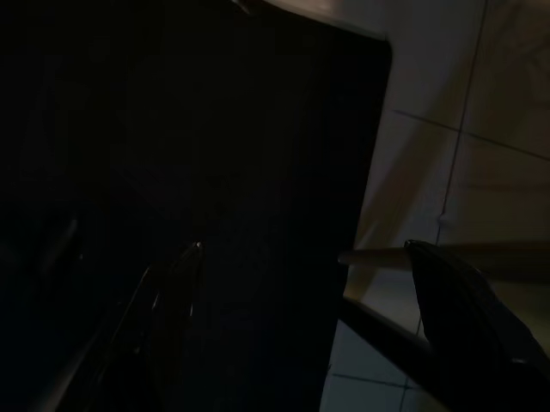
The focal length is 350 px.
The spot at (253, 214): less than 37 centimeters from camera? No
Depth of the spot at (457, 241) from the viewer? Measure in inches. The spot at (457, 241) sits about 30.9 inches away.
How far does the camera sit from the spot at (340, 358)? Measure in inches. Roughly 28.3 inches from the viewpoint.
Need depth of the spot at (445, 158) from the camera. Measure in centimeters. Approximately 78.6 centimeters.
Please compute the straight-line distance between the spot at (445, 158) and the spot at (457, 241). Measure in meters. The distance is about 0.191 meters.
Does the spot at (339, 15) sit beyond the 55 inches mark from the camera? No
